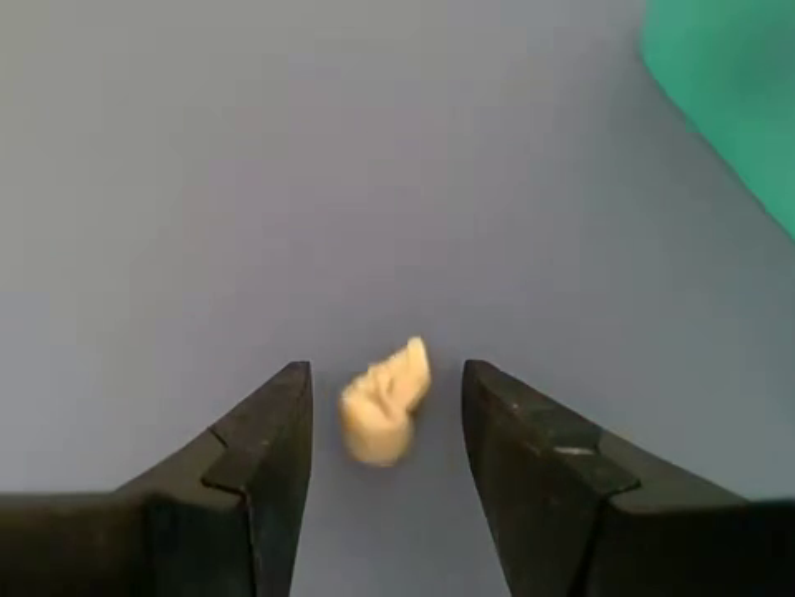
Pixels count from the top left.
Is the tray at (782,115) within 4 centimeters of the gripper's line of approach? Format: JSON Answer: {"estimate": false}
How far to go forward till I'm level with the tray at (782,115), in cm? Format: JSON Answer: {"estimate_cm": 0.9}
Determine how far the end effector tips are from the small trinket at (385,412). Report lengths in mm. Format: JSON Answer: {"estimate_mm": 5}
